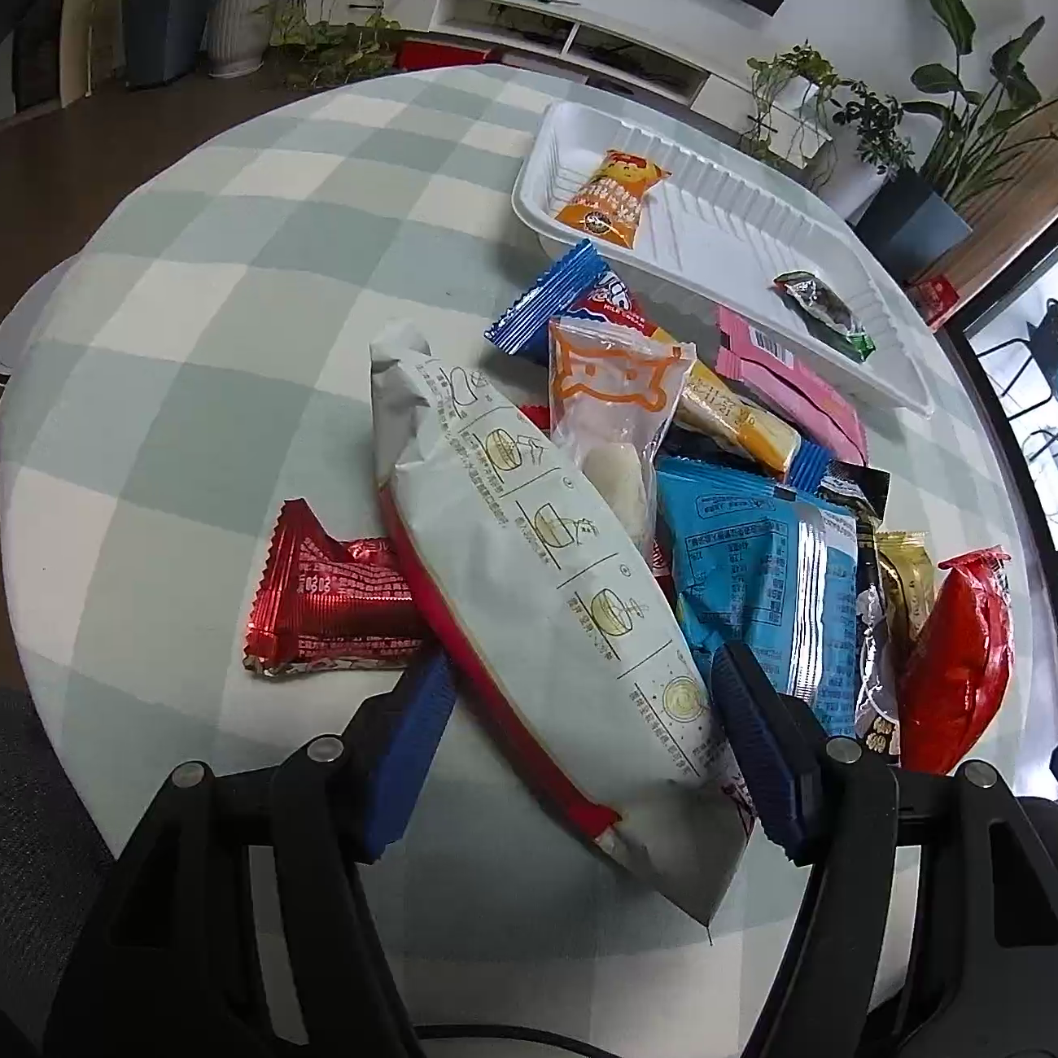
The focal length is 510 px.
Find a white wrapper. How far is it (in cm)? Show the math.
Location: (532, 582)
Endpoints: (467, 673), (647, 567)
Size in pixels = sqrt((647 - 467)^2 + (673 - 567)^2) = 209 px
Physical size: about 4.9 cm
Distance = focal length * physical size / size in pixels = 510 * 4.9 / 209 = 12.0 cm
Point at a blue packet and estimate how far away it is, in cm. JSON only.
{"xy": [762, 556], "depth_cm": 14.9}
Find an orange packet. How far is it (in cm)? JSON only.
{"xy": [605, 207], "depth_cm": 23.4}
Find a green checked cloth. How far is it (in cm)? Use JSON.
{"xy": [189, 387], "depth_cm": 13.5}
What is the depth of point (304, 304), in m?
0.165
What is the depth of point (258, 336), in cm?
15.3
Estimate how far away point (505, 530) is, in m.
0.119
